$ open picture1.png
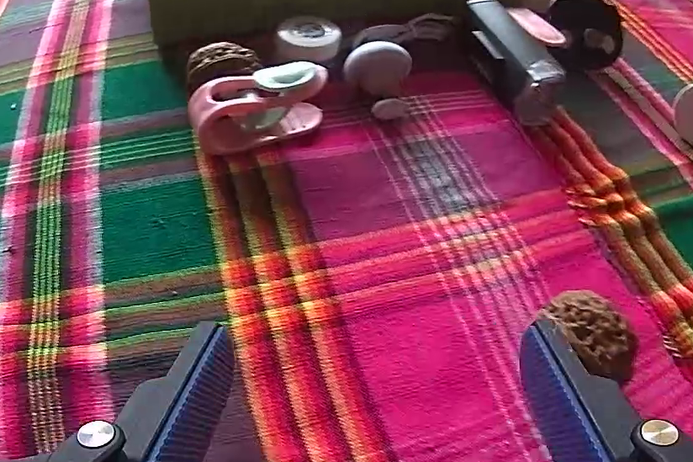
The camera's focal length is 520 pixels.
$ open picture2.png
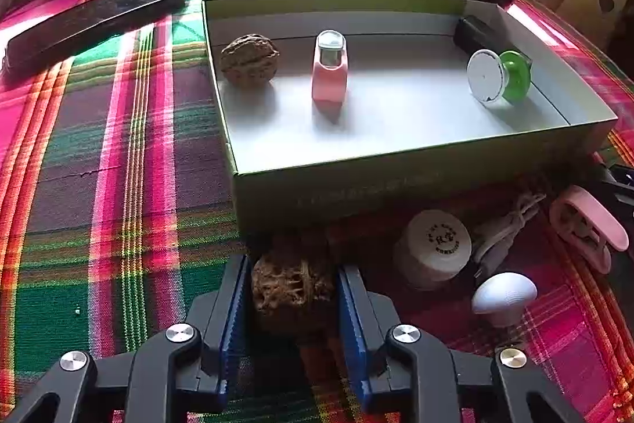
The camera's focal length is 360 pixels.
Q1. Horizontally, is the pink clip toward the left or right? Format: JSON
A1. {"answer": "right"}

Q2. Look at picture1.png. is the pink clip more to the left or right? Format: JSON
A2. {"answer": "left"}

